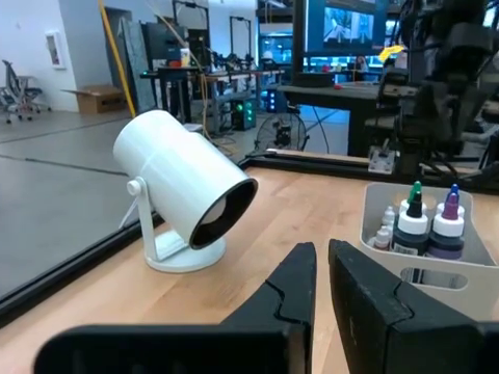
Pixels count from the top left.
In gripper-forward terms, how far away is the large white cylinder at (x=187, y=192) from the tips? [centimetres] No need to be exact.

~25 cm.

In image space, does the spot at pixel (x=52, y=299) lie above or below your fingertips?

Below.

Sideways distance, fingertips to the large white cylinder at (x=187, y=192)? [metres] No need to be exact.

Left by 0.12 m.

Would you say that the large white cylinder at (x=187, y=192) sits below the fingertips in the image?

No.

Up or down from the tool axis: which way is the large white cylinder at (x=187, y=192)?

Down.

